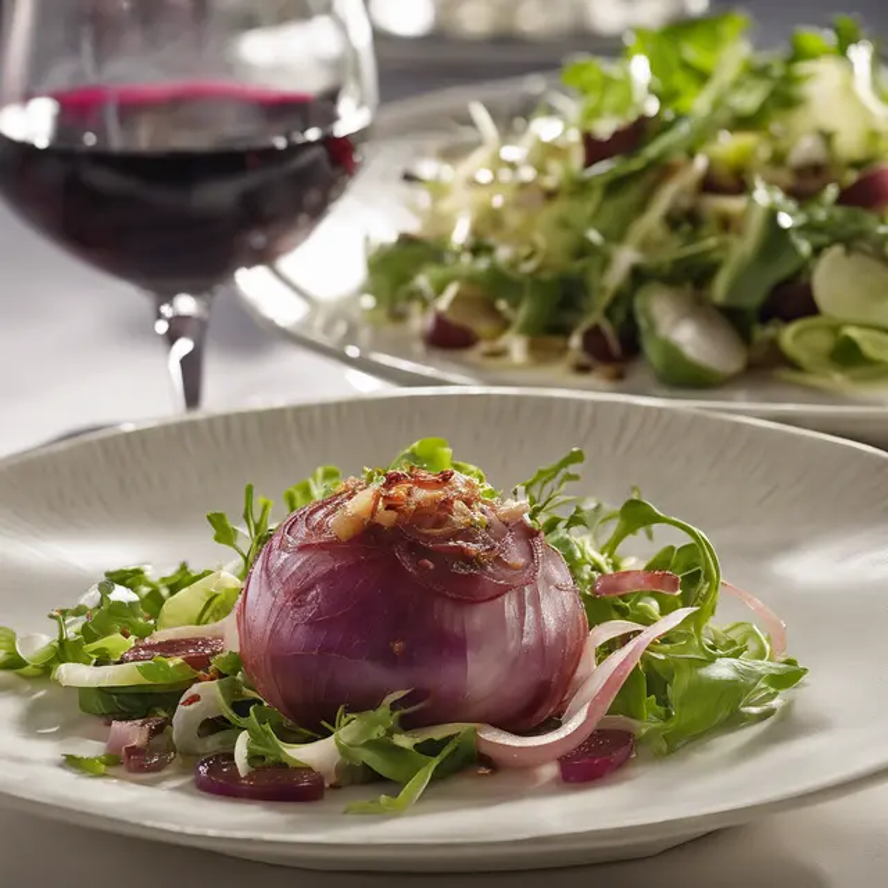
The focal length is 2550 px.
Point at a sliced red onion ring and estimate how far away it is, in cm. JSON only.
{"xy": [586, 699], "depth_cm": 56.5}
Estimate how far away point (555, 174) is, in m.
1.107
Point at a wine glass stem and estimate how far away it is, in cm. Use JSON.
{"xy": [185, 343], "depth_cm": 87.3}
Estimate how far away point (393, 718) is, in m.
0.546
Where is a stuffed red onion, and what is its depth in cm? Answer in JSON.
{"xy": [412, 607], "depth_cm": 55.8}
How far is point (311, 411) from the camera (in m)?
0.741
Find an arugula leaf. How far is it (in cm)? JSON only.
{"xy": [719, 694], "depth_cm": 55.1}
